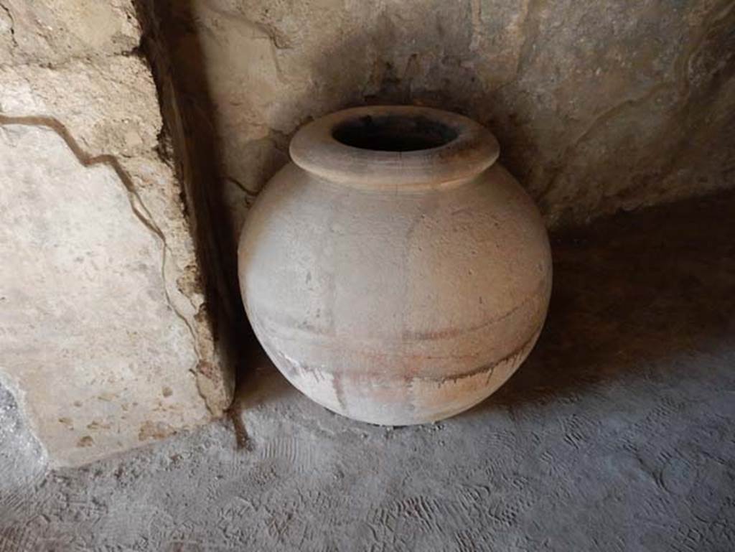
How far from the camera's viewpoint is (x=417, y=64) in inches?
62.0

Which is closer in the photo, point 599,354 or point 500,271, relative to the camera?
point 500,271

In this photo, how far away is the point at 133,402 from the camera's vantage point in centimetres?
141

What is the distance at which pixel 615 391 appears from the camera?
1.56 m

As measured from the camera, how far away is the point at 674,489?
132cm

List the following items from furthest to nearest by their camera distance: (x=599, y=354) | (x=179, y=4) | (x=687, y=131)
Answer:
(x=687, y=131)
(x=599, y=354)
(x=179, y=4)

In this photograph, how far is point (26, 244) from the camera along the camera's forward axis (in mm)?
1163

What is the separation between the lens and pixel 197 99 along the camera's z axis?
147 centimetres

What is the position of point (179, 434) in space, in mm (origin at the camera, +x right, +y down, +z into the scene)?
(-467, 394, 1491)

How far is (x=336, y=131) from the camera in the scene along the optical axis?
1358 millimetres

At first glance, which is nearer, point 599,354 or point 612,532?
point 612,532

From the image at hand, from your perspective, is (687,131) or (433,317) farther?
(687,131)

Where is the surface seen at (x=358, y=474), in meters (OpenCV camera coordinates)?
(-0.02, 0.46, 1.39)

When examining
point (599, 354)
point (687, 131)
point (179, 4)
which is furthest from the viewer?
point (687, 131)

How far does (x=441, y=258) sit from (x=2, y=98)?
0.83 meters

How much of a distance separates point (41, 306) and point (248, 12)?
79 cm

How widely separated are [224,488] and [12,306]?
60 cm

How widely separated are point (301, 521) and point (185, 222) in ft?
2.24

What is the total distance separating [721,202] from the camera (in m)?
2.26

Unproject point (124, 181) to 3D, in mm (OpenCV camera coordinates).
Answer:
(-469, -183, 1158)

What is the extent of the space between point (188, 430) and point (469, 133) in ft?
3.22

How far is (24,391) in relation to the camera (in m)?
1.33

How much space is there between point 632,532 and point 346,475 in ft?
2.03
